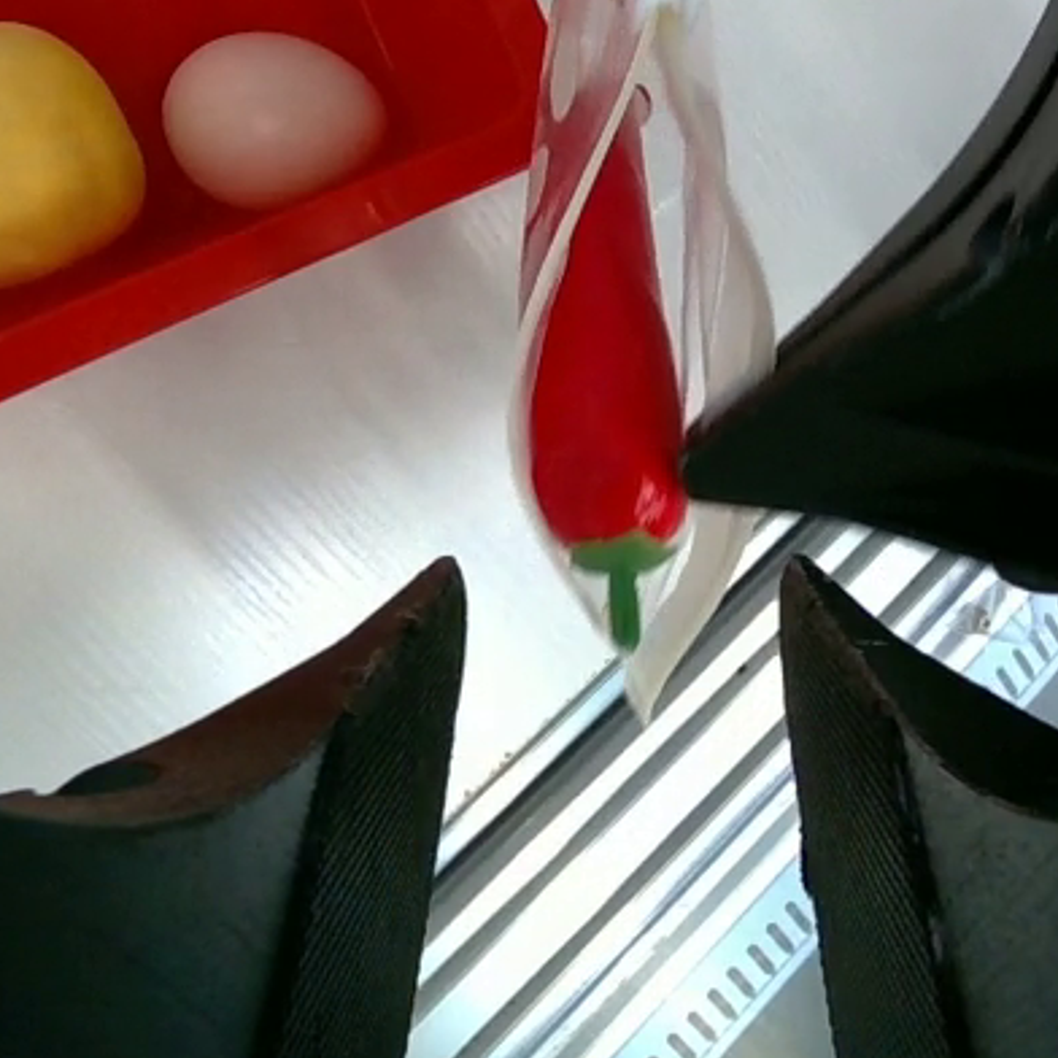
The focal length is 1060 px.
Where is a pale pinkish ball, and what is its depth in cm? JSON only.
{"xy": [273, 114], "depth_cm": 27.6}
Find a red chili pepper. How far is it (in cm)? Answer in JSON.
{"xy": [603, 384], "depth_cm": 19.5}
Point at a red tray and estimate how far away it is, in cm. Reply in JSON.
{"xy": [112, 317], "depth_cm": 23.6}
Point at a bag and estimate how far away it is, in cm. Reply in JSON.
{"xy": [665, 344], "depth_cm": 20.3}
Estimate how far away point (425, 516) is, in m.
0.34
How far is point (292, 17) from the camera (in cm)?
31.2
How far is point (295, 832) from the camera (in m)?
0.07
